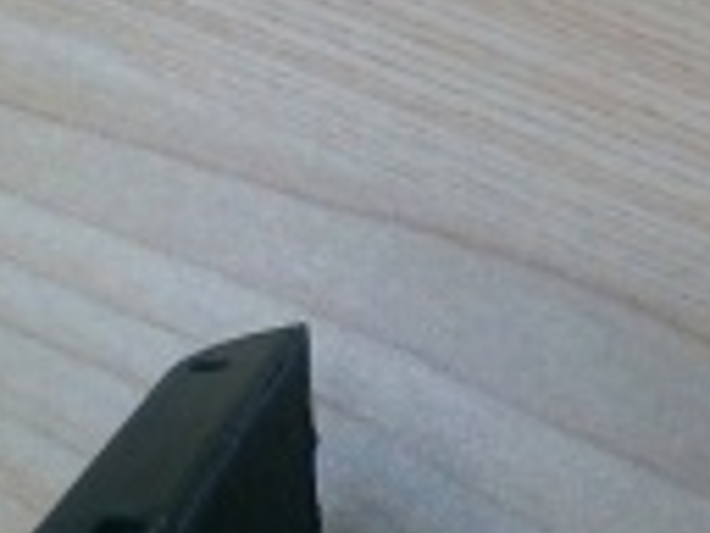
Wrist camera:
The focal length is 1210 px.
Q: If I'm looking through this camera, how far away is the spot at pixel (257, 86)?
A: about 142 millimeters
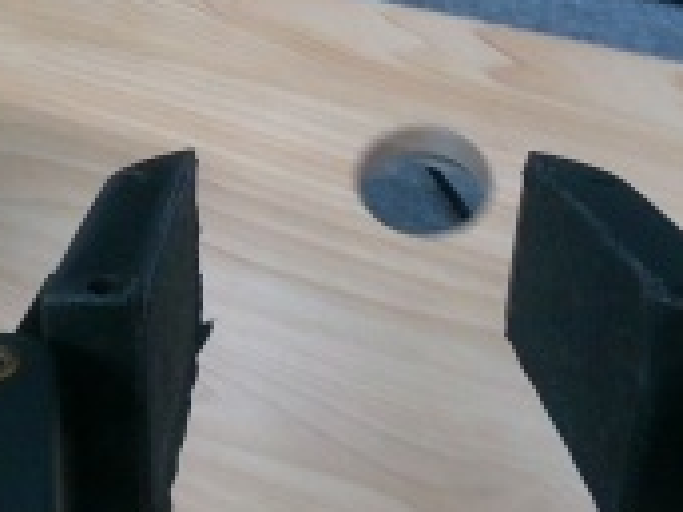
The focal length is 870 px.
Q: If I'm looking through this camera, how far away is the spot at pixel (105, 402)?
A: about 75 millimeters
